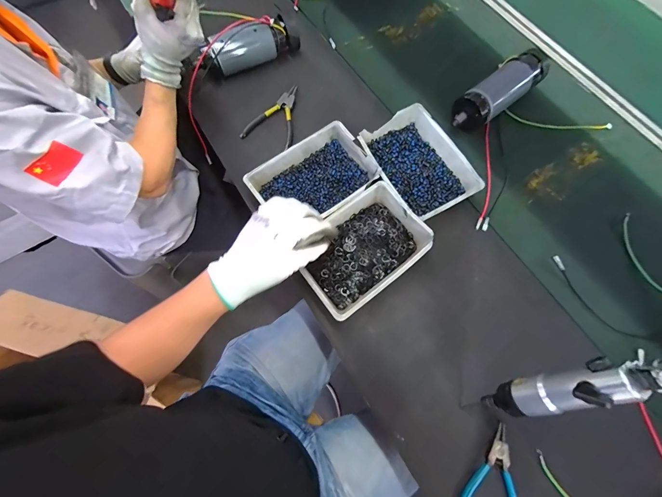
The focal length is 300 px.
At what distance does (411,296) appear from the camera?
0.49 m

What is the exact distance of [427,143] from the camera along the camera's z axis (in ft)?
1.88

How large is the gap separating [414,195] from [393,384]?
325 millimetres

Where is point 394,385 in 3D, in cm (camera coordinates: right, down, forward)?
(9.8, 21.0, 45.3)

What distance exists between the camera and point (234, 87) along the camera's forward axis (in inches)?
24.95

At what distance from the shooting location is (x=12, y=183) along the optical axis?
38.8 cm

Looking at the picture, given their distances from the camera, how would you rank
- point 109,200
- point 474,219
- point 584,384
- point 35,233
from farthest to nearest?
point 35,233, point 474,219, point 109,200, point 584,384

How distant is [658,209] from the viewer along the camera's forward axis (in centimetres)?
56.1

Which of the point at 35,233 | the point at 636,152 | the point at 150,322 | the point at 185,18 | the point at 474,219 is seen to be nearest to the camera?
the point at 150,322

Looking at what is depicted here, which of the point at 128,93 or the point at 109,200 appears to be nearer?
the point at 109,200

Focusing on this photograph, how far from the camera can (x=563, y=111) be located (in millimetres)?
633

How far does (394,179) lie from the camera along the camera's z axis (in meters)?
0.56

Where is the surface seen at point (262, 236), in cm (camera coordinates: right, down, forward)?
(-8.4, -1.4, 36.0)

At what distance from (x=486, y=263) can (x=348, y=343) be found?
27.3cm

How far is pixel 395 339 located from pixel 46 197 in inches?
21.84

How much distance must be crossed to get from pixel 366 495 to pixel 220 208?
71.2 cm

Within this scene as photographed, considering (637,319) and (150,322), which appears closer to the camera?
(150,322)

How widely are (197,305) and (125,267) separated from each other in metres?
0.54

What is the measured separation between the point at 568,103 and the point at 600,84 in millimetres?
155

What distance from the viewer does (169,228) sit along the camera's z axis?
0.69m

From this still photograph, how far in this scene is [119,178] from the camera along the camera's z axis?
1.489ft

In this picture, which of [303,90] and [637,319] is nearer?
[637,319]

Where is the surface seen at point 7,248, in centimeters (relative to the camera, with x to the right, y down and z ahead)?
(-145.7, 0.1, 133.1)
